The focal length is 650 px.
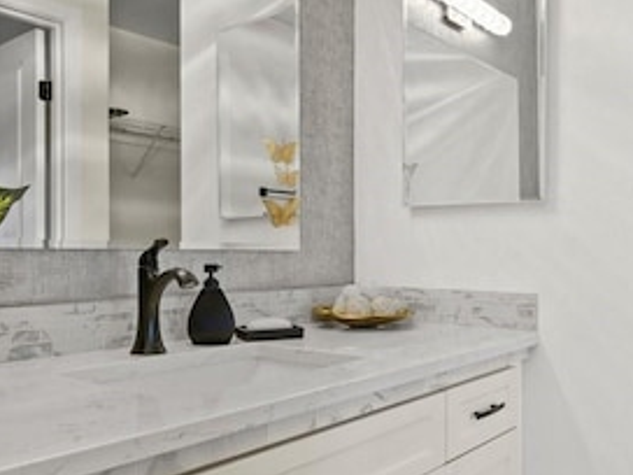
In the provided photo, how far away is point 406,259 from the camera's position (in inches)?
78.7

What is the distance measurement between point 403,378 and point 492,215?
771 mm

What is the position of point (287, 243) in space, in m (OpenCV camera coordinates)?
(-0.07, 0.02, 1.91)

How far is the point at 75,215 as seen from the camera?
1.45 m

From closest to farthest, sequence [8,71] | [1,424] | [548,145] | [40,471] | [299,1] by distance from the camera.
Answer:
[40,471]
[1,424]
[8,71]
[548,145]
[299,1]

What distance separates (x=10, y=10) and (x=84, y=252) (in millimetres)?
498

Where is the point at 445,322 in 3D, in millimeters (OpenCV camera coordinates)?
(386, 251, 1874)

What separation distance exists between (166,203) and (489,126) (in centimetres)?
90

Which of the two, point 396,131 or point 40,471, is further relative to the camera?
point 396,131

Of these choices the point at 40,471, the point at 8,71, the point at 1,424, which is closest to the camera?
the point at 40,471

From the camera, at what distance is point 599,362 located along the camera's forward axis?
1.56 metres

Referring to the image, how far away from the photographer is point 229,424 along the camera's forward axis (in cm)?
88

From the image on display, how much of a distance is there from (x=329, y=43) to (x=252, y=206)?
24.6 inches

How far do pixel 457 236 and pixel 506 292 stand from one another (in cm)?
23

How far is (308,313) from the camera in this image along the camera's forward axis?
1.95m

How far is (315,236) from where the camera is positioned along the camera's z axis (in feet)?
6.62

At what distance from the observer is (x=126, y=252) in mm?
1562

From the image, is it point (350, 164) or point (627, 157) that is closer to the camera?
point (627, 157)

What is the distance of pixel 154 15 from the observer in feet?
5.30

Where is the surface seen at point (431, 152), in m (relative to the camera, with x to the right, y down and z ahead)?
(0.35, -0.25, 1.93)

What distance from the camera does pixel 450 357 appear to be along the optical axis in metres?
1.32

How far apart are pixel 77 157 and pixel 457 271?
104 centimetres

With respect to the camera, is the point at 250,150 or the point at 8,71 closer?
the point at 8,71
